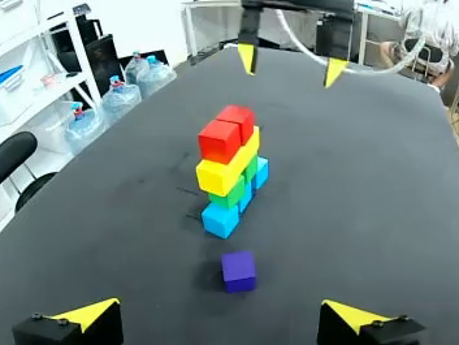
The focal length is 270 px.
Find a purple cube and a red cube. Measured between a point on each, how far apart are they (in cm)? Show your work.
Purple cube: at (237, 263), depth ≈ 26.0 cm
Red cube: at (220, 139), depth ≈ 24.7 cm
Offset in the image plane ≈ 11.7 cm
Depth offset = 26.0 - 24.7 = 1.3 cm
Distance = √(offset in the image plane² + depth offset²) = √(11.7² + 1.3²) = 11.8 cm
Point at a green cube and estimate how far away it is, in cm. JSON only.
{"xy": [228, 201], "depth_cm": 28.9}
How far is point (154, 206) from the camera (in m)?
0.362
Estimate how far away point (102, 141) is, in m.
0.492
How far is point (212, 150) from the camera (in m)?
0.258
